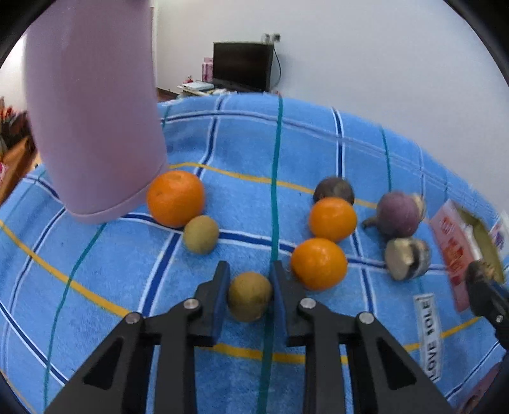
1. Planning a pinch grasp: is the small brown-green fruit at pixel (250, 296) narrower than the 5 centimetres finger gap? (Y/N)
Y
2. I want to know how far the small brown-green fruit at pixel (250, 296) is from the purple root at pixel (399, 214). (in cm) A rough figure will do. Say it as you would aloud.
fifteen centimetres
3. Along the viewing direction, how far away is the blue checked cloth (cm)? A rough figure will do. Say it as you would aloud.
twenty-one centimetres
4. How far from the dark round fruit at pixel (333, 190) is the blue checked cloth at pixel (286, 143) (cm)? A rough figure will do. Say it as you would aloud.
eight centimetres
